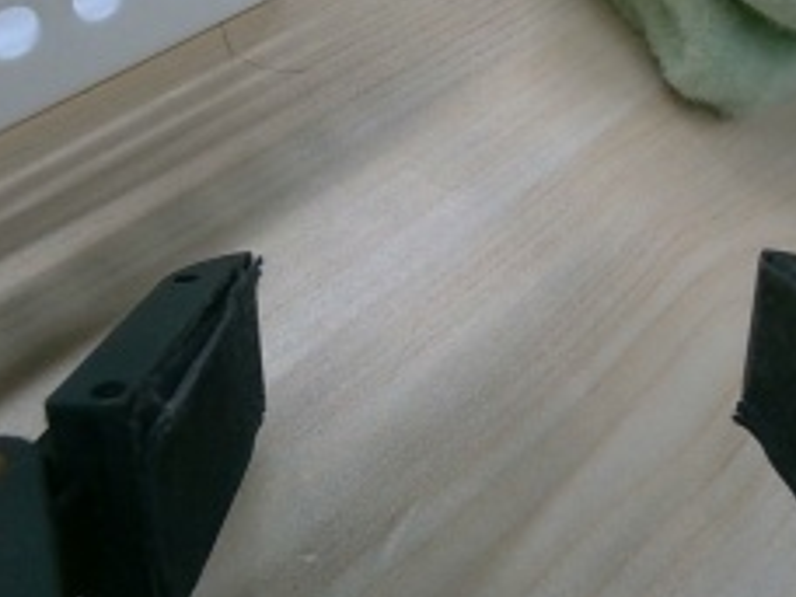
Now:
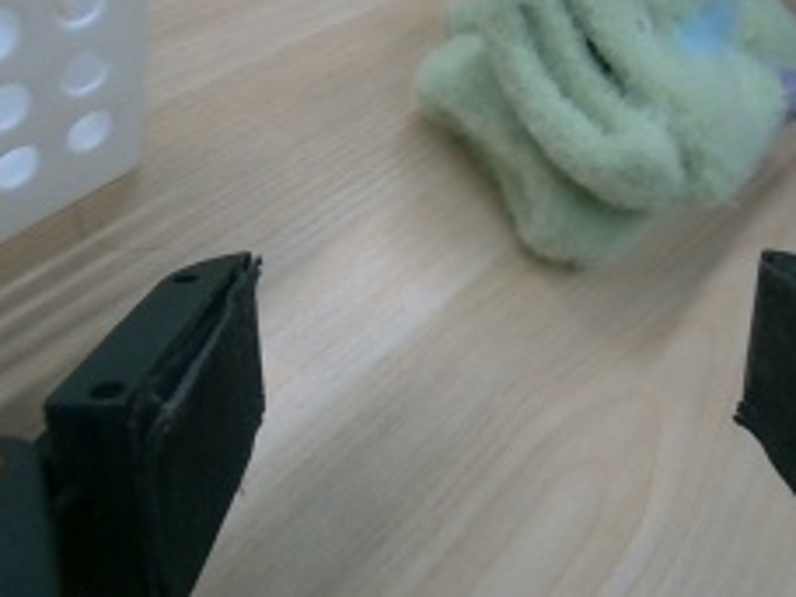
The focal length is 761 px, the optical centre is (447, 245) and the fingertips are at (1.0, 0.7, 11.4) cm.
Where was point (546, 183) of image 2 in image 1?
[704, 10]
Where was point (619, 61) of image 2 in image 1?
out of view
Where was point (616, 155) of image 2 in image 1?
out of view
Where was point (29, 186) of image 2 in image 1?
out of view
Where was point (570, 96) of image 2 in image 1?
out of view
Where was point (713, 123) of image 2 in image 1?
out of view
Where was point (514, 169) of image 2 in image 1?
[667, 0]
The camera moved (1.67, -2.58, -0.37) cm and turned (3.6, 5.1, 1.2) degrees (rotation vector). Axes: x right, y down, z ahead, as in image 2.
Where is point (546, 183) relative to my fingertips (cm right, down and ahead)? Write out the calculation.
Same point in image 1: (704, 10)
Lens distortion: small
Corrected for the turn = (704, 10) rotated by (-3.6, -5.1, -1.2) degrees = (623, 62)
Disparity in y = 62 − 183 = -121 px
Pixels from centre = 62 − 245 = -183 px
Depth = (focal length × move down − pixels from centre × move ahead) / disparity = (761 × (-2.58) − (-183) × (-0.37)) / (-121) = (-1963.38 − 67.71) / (-121) = -2031.09 / (-121) = 16.8 cm
Right of the camera = (x − centre x) × depth / focal length = (546 − 447) × 16.8 / 761 = 2.2 cm
Down from the camera = (y − centre y) × depth / focal length = (183 − 245) × 16.8 / 761 = -1.4 cm
Offset = (right, down, depth) − fingertips = (2.2, -1.4, 16.8) − (1.0, 0.7, 11.4) = (1.2, -2.1, 5.4) cm
Would closing now pinch that exact spot? no
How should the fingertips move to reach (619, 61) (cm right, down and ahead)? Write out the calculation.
Same point in image 1: out of view, so can't triangulate
Estimated depth ≈ 15.9 cm
Right of the camera = (x − centre x) × depth / focal length = (619 − 447) × 15.9 / 761 = 3.6 cm
Down from the camera = (y − centre y) × depth / focal length = (61 − 245) × 15.9 / 761 = -3.8 cm
Offset = (right, down, depth) − fingertips = (3.6, -3.8, 15.9) − (1.0, 0.7, 11.4) = (2.6, -4.5, 4.5) cm
Would closing now pinch that exact spot? no
